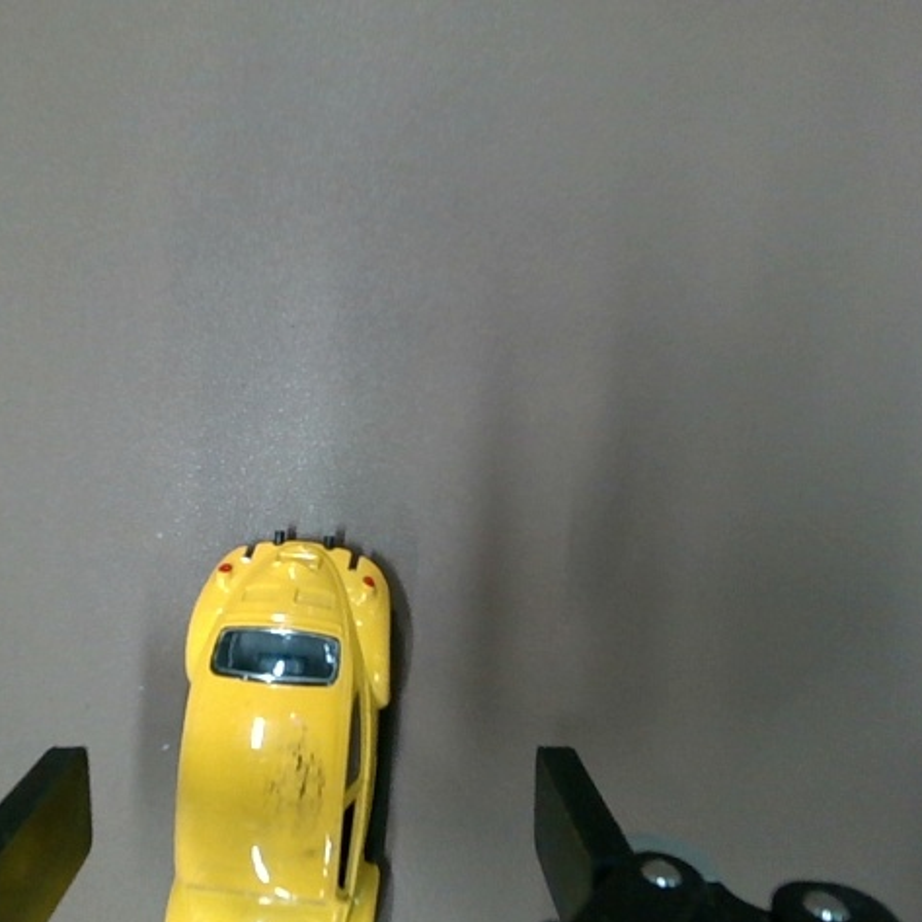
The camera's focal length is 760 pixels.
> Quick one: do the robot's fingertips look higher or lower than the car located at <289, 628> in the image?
Lower.
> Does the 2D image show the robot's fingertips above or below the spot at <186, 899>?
Above.
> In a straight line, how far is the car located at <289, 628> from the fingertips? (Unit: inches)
1.5 in.
